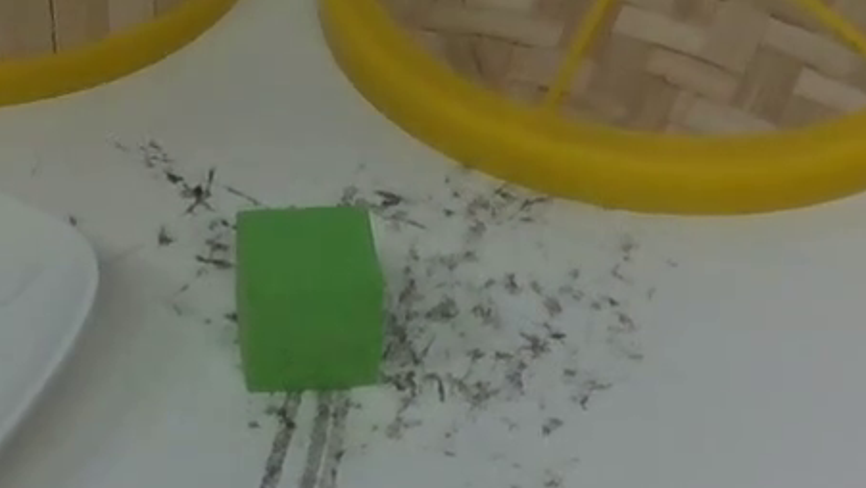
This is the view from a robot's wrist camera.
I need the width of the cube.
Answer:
approximately 3.7 centimeters
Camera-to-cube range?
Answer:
approximately 44.2 centimeters
